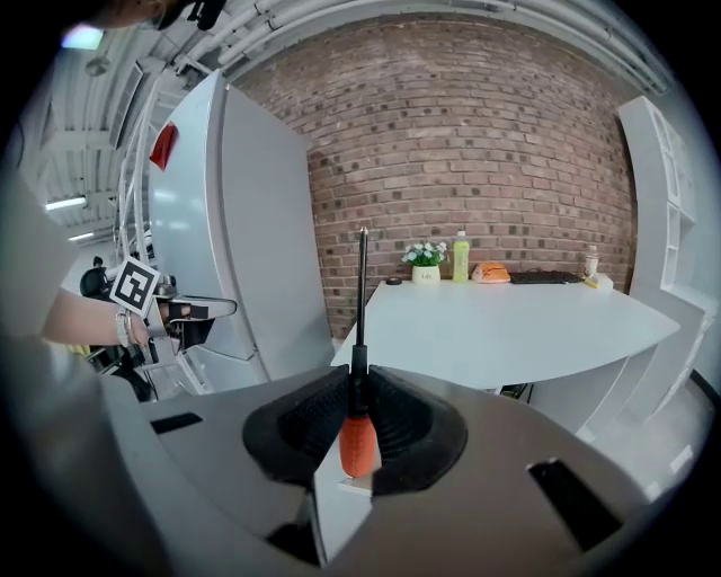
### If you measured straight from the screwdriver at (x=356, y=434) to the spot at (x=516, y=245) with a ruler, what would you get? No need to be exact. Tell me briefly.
The distance is about 96 cm.

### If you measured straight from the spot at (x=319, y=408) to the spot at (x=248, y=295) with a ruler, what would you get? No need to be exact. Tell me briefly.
The distance is about 45 cm.

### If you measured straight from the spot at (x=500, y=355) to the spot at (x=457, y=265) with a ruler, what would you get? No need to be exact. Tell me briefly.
The distance is about 48 cm.

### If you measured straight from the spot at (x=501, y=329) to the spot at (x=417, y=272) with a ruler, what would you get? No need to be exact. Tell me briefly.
The distance is about 43 cm.

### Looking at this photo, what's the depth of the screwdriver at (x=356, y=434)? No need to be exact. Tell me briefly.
Maybe 10 cm.

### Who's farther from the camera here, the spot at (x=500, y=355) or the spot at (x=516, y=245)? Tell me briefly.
It's the spot at (x=516, y=245).

